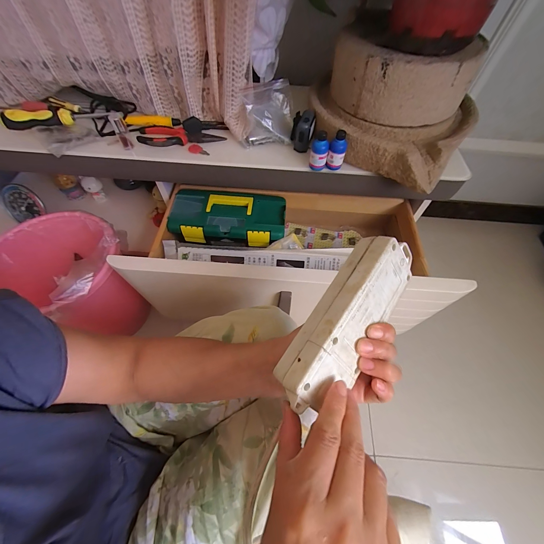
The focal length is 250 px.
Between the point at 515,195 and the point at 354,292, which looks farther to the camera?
the point at 515,195

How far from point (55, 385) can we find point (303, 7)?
65.2 centimetres

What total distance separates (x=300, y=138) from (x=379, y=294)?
0.345m

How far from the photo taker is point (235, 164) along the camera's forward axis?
44.8cm

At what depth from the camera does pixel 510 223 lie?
0.986 metres

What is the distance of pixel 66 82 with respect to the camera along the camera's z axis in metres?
0.457

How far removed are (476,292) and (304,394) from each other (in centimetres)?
119.4

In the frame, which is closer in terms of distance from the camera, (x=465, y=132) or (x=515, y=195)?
(x=465, y=132)

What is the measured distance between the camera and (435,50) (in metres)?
0.347

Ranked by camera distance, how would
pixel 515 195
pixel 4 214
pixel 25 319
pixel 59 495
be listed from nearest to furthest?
pixel 25 319
pixel 59 495
pixel 4 214
pixel 515 195

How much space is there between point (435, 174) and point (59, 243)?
2.607ft

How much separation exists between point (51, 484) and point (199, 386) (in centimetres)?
14.9

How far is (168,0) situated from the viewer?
35.2 centimetres

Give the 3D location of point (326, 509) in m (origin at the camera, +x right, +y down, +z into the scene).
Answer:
(0.029, 0.125, 0.131)

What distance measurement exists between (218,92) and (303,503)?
55.5 centimetres

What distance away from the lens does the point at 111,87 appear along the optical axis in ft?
1.518

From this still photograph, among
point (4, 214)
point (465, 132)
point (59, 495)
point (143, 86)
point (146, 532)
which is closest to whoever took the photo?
point (59, 495)

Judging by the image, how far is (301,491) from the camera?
0.137 metres

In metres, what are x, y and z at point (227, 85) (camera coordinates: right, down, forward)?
(-0.075, -0.316, 0.422)

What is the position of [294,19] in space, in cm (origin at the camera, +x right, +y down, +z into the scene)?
(4.0, -45.2, 44.4)

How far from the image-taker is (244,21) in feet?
1.136

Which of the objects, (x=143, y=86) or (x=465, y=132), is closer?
(x=465, y=132)

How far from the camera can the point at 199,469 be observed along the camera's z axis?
30.0cm
